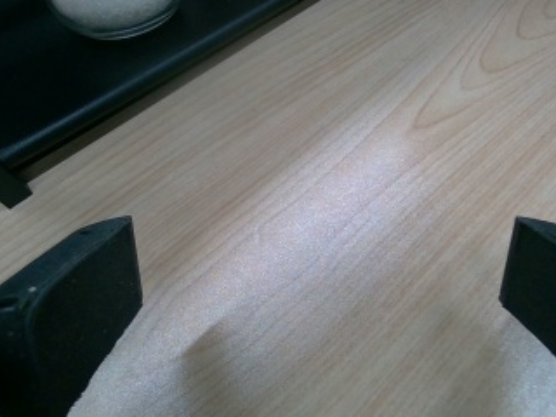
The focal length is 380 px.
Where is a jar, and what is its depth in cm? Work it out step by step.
Pixel: (103, 19)
Edge pixels: (59, 19), (165, 19)
Size in pixels = 165 - 59 = 106 px
True size ≈ 5.0 cm
Depth = focal length · true size / size in pixels = 380 · 5.0 / 106 = 17.9 cm
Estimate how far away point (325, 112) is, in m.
0.155
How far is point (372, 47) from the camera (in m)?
0.176
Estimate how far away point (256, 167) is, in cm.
14.3
